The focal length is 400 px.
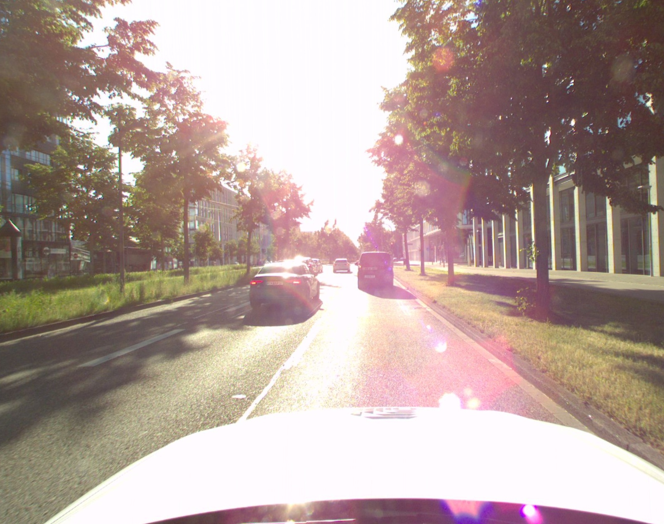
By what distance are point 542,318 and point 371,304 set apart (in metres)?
5.23

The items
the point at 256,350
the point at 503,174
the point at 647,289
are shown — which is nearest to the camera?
the point at 256,350

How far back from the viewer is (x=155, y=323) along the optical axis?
32.8 feet

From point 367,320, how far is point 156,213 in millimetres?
32897

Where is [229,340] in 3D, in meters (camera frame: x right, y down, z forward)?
(-1.82, 1.41, 7.65)

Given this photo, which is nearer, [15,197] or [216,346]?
[216,346]

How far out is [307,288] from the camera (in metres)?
12.6

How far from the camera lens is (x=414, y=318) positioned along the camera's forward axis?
9.58 meters

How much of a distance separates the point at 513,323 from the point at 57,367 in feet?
24.5

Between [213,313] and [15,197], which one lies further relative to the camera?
[15,197]

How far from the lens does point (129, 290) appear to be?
14938 millimetres

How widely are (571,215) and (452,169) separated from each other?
1972cm

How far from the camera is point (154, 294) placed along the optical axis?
15.4 metres

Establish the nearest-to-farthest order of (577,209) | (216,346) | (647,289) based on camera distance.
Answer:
(216,346) < (647,289) < (577,209)

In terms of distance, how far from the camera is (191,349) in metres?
6.96

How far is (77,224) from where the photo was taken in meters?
28.5

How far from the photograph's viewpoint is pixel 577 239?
85.5 feet

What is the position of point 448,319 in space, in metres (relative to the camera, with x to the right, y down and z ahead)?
(2.75, 1.33, 9.12)

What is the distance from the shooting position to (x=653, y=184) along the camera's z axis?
18.4m

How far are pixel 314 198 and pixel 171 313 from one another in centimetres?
2865

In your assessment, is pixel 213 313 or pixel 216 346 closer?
pixel 216 346

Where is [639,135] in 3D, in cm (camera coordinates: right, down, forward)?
(588, -237, 701)

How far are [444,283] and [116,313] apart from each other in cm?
1281
